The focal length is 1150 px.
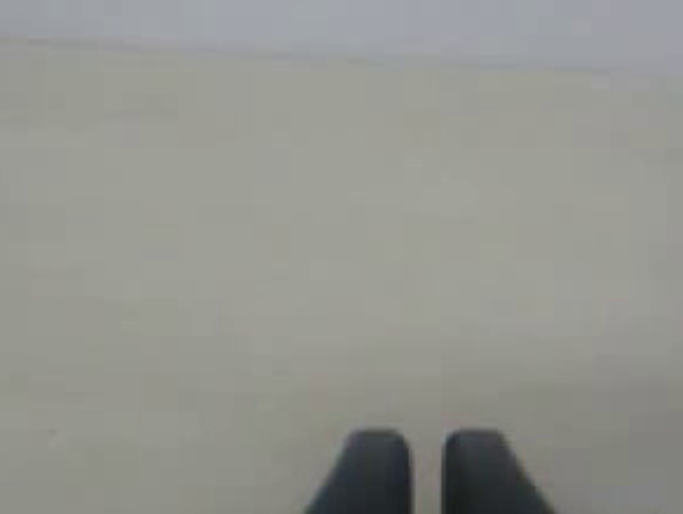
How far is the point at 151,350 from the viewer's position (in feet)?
1.406

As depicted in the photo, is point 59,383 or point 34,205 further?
point 34,205

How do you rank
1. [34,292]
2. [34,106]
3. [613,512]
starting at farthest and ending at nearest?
[34,106] > [34,292] > [613,512]

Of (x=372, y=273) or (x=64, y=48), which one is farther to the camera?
(x=64, y=48)

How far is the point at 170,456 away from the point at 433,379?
0.099 meters

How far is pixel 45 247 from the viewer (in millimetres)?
485

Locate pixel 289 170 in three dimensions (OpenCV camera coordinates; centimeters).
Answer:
(-2.4, -4.1, 55.3)

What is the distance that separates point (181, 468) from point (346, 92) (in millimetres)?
304

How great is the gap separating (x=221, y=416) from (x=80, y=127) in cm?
23.3

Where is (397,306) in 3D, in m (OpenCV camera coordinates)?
(0.023, 0.020, 0.460)

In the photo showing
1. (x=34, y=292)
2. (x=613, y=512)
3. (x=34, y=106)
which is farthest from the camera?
(x=34, y=106)

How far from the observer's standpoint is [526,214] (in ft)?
1.727

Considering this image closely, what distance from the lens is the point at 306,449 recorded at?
0.386 meters

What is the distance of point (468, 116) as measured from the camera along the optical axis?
61.3cm

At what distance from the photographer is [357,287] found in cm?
47.0

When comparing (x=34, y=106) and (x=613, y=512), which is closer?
(x=613, y=512)

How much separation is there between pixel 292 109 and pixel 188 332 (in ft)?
0.669

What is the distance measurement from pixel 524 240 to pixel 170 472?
0.204 meters

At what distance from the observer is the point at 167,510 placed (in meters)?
0.361

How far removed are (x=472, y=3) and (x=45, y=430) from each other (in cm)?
37.3

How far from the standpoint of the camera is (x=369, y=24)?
660mm

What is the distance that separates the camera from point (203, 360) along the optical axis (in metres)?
0.426

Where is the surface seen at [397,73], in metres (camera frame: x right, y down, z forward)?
(0.032, -0.104, 0.656)
